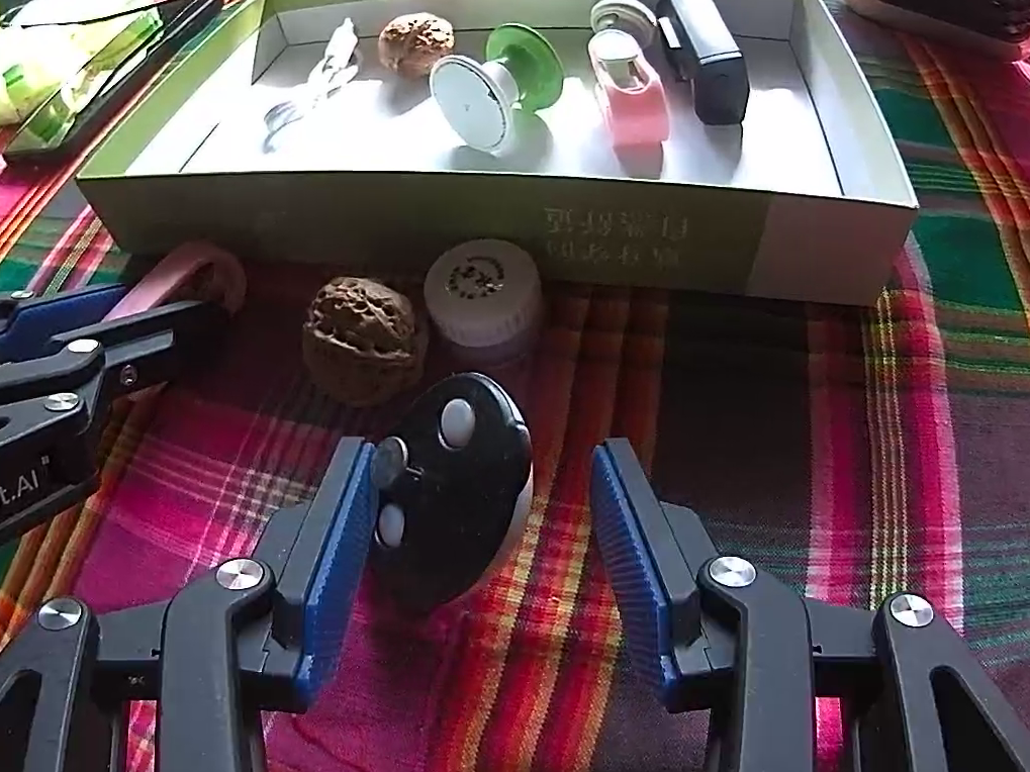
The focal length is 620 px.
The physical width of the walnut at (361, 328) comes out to 2.8 cm.
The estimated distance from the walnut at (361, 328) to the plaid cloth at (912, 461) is 13.0 cm.
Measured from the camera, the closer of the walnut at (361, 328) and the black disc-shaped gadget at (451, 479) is the black disc-shaped gadget.
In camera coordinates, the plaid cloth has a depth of 11.4 cm.
